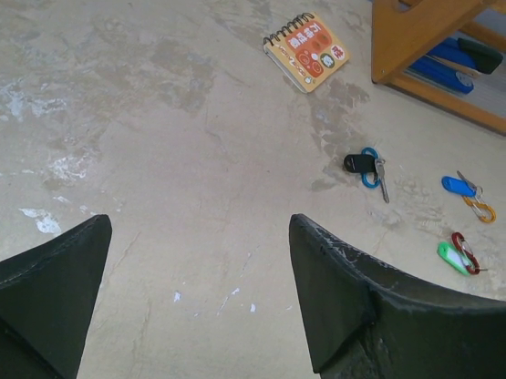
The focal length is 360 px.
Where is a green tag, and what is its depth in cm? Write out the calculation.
Location: (449, 255)
Endpoints: (439, 244), (466, 268)
Size in the image = √((466 − 439)² + (268 − 244)²) = 36 px
Actual size ≈ 4.1 cm
Distance = focal length × actual size ÷ size in the image = 360 × 4.1 ÷ 36 = 41.0 cm
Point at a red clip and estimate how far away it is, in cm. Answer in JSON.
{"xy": [458, 240], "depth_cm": 42.1}
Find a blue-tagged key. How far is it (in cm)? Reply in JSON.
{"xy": [454, 185], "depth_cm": 45.1}
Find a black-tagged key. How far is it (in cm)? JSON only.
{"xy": [361, 164], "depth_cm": 40.7}
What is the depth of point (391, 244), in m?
0.395
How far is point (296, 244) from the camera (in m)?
0.133
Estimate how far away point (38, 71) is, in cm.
33.8
